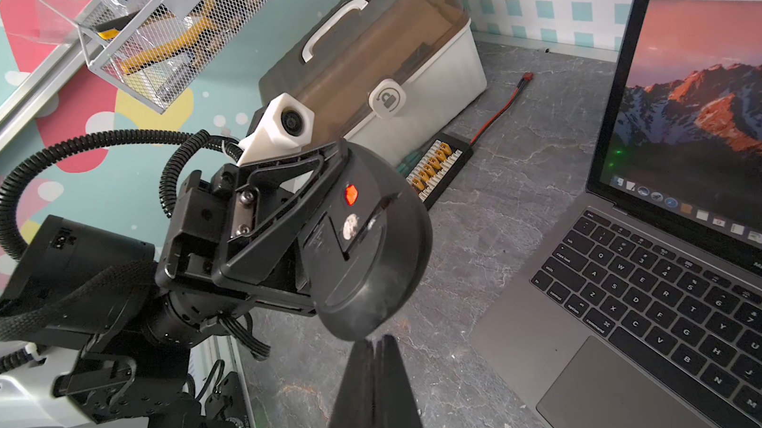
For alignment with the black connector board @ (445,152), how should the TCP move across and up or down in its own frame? 11.2 cm right, 9.7 cm down
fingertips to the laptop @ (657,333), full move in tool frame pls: 25.1 cm right, 15.0 cm down, 13.7 cm forward
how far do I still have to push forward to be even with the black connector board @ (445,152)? 41.5 cm
